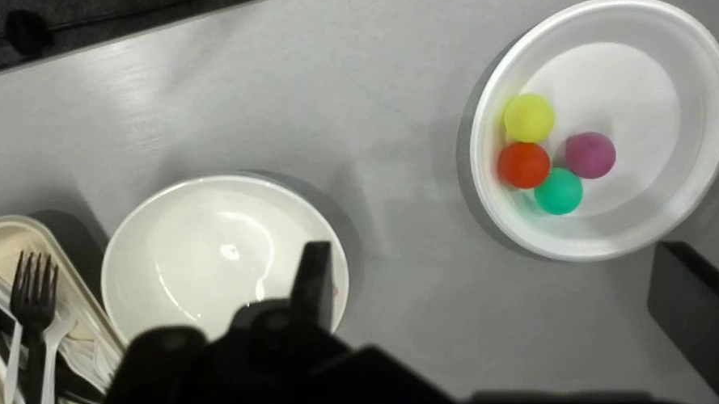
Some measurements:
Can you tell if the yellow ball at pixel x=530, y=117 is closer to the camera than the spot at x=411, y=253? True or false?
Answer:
True.
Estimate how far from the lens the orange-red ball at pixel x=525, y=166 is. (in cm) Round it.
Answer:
46 cm.
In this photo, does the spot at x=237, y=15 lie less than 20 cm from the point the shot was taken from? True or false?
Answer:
False.
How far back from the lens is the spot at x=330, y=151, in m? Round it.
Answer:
0.49 m.
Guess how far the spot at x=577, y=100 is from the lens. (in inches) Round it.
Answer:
19 in.
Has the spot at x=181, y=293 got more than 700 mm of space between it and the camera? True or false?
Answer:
False.
